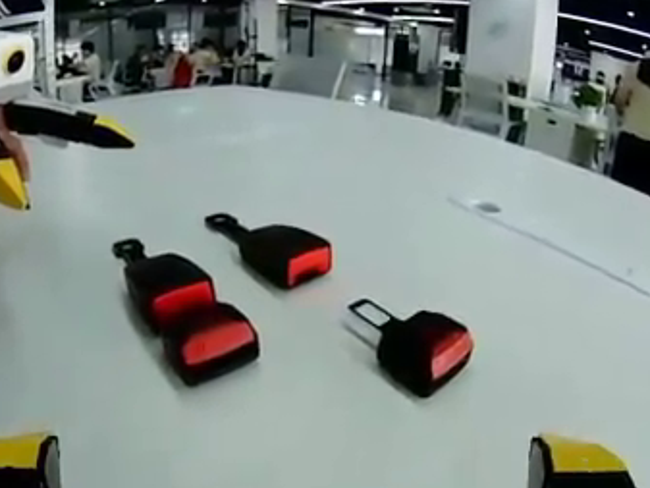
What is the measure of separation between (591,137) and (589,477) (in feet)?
12.890

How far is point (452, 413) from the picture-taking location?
21.6 centimetres

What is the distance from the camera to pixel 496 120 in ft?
11.610

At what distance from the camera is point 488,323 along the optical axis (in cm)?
30.0

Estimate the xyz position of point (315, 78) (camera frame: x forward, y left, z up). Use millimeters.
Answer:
(1505, 26, 645)

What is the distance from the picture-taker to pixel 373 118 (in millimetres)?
1108

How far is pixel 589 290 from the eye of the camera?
362 mm

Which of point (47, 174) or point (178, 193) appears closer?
point (178, 193)

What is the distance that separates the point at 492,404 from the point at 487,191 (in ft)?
1.503

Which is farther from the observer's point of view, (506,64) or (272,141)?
(506,64)

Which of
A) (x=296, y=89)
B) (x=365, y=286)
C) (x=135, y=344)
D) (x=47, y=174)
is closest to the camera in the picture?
(x=135, y=344)

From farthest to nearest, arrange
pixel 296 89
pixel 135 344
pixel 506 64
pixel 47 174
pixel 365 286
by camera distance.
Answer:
pixel 506 64 > pixel 296 89 > pixel 47 174 > pixel 365 286 > pixel 135 344

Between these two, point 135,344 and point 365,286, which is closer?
point 135,344

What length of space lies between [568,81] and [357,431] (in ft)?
21.663

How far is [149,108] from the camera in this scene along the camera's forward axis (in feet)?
3.644

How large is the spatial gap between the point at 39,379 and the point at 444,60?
624.9 centimetres

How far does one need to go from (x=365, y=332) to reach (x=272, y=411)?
3.75 inches

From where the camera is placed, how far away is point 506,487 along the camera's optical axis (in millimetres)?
169

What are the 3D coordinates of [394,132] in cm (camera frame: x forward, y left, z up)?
(97.1, -17.3, 27.4)

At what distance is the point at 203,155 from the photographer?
2.189ft

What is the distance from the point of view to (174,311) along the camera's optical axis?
24.9cm

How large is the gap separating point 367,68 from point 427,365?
6.261 m

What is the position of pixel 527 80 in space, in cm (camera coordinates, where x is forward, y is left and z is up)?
(417.6, -243.7, 195.4)
